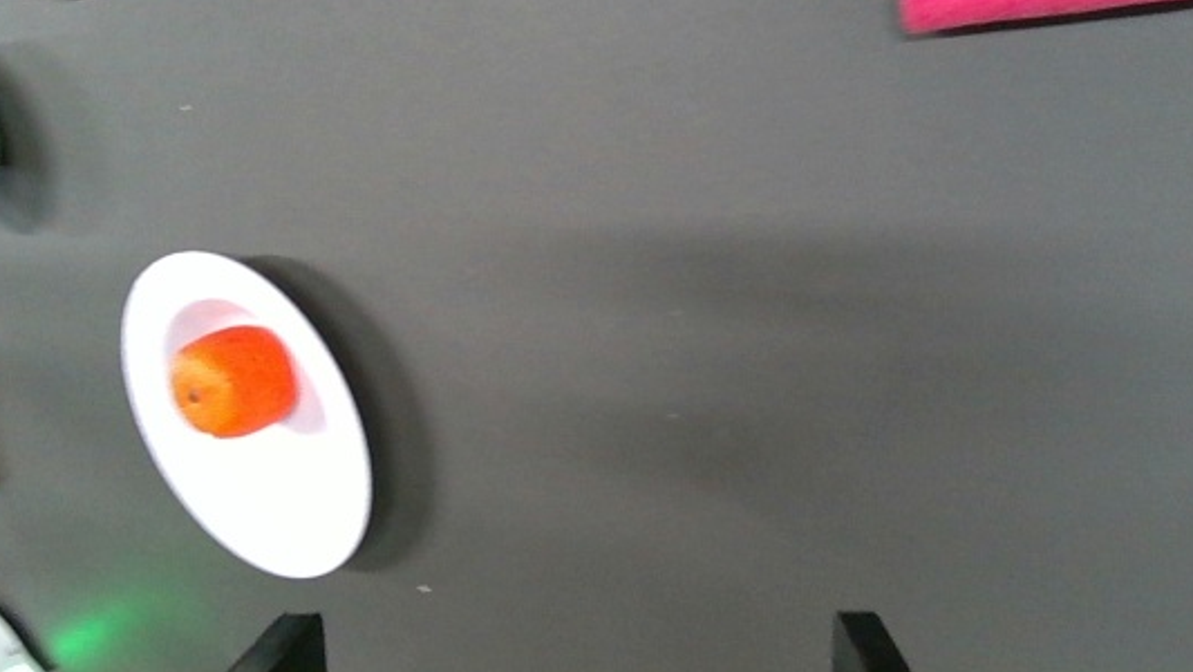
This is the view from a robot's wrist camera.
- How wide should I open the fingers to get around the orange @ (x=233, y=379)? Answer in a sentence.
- The orange @ (x=233, y=379) is approximately 71 mm in width.
